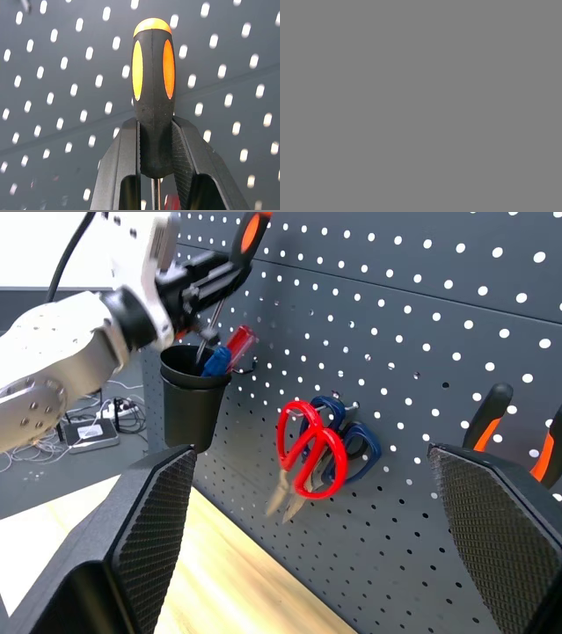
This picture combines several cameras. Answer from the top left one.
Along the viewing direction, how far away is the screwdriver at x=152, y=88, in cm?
The depth is 8.0 cm.
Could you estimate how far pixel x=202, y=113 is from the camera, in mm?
Roughly 139 mm.
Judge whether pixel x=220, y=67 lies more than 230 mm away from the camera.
Nope
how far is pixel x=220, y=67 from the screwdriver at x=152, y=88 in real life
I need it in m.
Roughly 0.084 m.
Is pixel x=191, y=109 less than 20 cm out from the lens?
Yep
